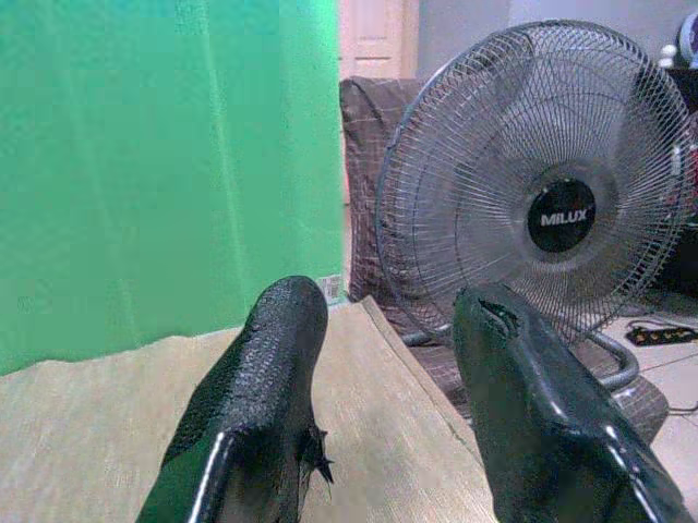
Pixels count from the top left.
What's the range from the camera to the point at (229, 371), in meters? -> 0.067 m
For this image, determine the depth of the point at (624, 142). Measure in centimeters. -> 52.4 cm
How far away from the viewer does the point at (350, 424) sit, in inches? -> 12.6 in
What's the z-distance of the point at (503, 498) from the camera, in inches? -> 2.8 in
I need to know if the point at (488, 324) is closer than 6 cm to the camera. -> Nope
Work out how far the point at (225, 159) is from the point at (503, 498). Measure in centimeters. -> 30.2 cm
